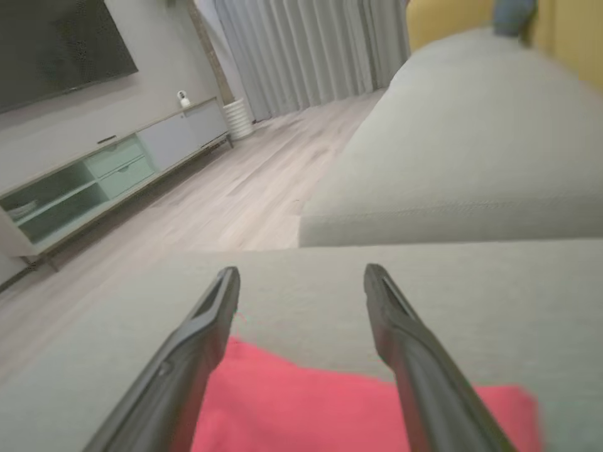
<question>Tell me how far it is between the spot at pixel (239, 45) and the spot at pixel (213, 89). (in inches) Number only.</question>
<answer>28.9</answer>
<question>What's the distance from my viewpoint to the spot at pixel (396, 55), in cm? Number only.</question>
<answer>320.5</answer>
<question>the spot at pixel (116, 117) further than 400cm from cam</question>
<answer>Nope.</answer>
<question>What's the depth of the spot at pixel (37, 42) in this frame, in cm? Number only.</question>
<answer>196.1</answer>
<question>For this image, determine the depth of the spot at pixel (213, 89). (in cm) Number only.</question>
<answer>343.3</answer>
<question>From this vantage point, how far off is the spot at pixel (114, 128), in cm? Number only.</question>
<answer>245.3</answer>
